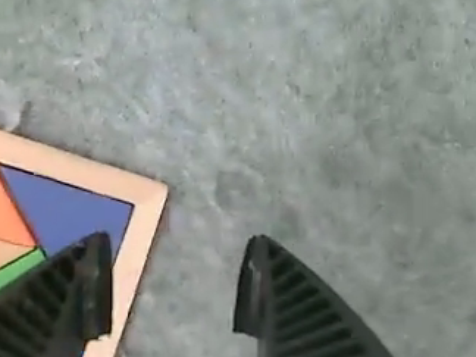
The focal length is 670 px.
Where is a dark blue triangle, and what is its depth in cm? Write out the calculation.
Position in the image: (60, 213)
Edge pixels: (45, 251), (65, 185)
Apparent span = sqrt((65 - 45)^2 + (251 - 185)^2) = 69 px
Actual span ≈ 2.5 cm
Depth = focal length * actual span / apparent span = 670 * 2.5 / 69 = 24.3 cm
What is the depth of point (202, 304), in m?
0.261
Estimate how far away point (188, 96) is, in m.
0.255
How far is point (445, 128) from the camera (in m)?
0.273
